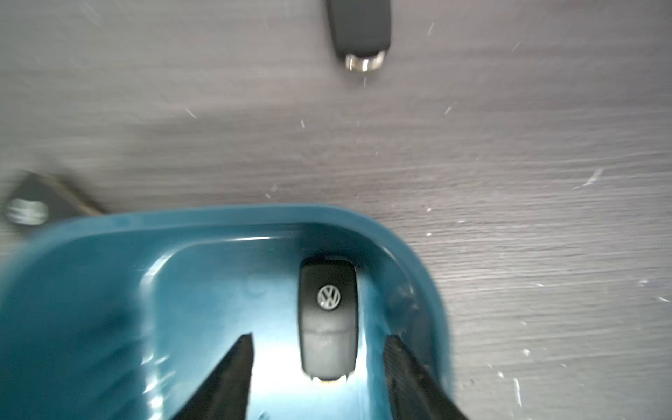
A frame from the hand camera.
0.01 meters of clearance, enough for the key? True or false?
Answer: False.
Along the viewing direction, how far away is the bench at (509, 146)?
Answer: 0.148 meters.
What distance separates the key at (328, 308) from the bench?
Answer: 0.146 meters.
